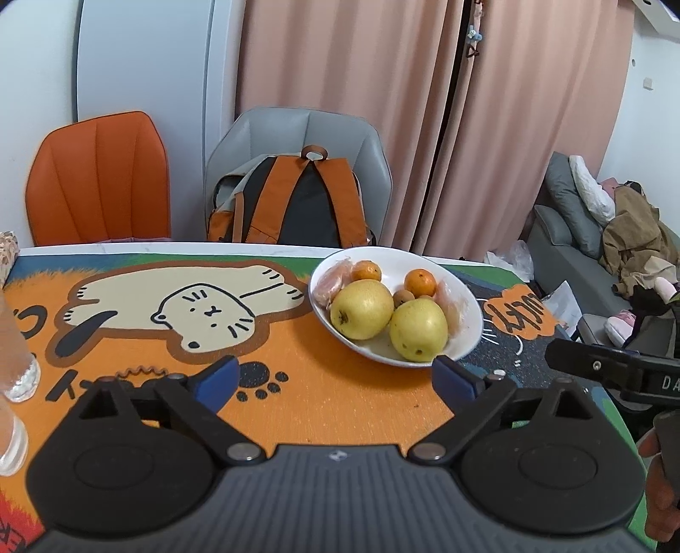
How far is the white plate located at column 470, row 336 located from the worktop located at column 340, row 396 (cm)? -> 16.0 cm
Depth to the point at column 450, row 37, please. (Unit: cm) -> 107.2 cm
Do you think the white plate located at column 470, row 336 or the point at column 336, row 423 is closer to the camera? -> the point at column 336, row 423
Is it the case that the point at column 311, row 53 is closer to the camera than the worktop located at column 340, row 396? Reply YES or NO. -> NO
